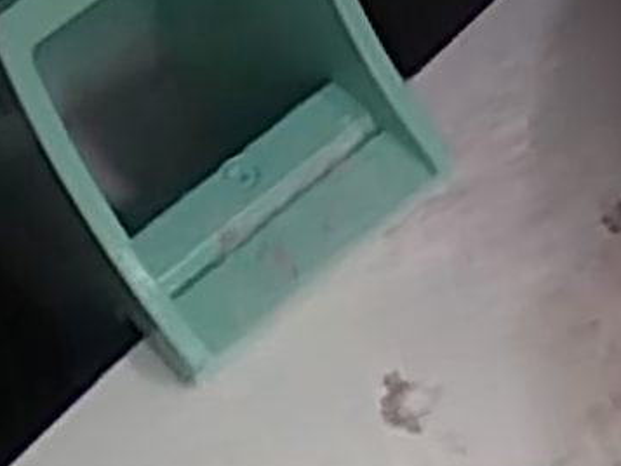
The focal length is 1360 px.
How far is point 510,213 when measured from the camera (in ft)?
1.02

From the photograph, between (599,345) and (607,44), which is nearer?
(599,345)

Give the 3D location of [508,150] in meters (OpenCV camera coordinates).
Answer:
(0.045, -0.019, 0.318)

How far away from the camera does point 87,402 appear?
28.8 centimetres

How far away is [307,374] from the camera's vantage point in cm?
29.0

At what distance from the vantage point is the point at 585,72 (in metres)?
0.33

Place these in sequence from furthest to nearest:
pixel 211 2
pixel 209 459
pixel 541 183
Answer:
pixel 211 2 → pixel 541 183 → pixel 209 459

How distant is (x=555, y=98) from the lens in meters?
0.33

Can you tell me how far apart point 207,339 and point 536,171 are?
0.09 m

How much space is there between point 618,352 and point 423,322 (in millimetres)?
41

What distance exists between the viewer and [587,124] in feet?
1.06

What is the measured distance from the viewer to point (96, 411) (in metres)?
0.29

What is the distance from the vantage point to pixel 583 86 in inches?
12.92

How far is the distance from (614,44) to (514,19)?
25mm

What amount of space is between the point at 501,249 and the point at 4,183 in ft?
0.39

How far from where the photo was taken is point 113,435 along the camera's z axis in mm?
284

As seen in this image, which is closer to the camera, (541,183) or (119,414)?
(119,414)

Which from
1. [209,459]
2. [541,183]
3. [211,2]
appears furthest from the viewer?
[211,2]

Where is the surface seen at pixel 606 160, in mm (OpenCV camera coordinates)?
(66, -16, 318)

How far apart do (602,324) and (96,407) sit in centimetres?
11.0

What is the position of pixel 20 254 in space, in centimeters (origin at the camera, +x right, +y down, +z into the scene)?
(-7.6, 0.6, 35.2)

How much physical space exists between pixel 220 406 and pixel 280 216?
43 mm
